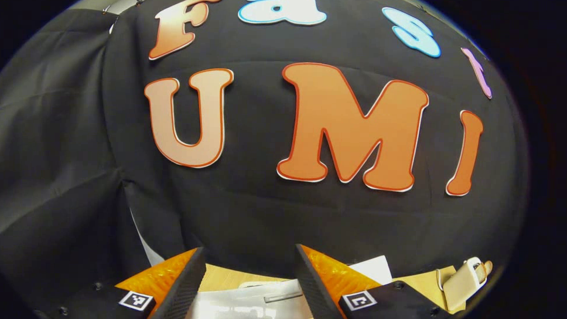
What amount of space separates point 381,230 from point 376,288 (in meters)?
0.467

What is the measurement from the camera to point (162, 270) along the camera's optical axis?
0.080 m

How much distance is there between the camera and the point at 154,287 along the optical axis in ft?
0.197

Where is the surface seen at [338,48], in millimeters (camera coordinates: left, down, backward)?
(-143, -295, -353)

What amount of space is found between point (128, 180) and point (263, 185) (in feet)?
1.824

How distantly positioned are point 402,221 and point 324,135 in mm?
356

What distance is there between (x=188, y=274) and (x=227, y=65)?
46.7 centimetres

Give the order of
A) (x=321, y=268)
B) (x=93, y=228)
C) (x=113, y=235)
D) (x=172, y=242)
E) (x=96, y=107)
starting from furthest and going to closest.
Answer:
1. (x=172, y=242)
2. (x=113, y=235)
3. (x=96, y=107)
4. (x=93, y=228)
5. (x=321, y=268)

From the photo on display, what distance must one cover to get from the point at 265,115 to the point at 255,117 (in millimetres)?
25

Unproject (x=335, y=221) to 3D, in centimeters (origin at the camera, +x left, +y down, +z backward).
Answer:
(-14.4, 18.0, -45.5)

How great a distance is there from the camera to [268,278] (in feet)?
1.615

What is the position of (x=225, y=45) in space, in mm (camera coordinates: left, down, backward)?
(127, -338, -379)

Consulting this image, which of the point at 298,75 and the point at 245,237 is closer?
the point at 298,75

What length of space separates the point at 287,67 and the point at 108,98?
65.2cm

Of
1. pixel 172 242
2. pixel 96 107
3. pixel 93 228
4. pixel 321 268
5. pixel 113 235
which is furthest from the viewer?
pixel 172 242

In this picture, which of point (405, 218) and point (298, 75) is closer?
point (298, 75)

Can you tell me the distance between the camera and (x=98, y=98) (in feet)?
1.329

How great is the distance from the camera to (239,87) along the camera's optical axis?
400mm

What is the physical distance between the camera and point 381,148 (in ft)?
1.283

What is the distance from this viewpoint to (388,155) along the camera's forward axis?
1.292ft

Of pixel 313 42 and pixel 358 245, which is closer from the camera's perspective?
pixel 313 42

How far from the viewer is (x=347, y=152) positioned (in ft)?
1.329

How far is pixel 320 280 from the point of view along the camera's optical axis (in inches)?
3.51
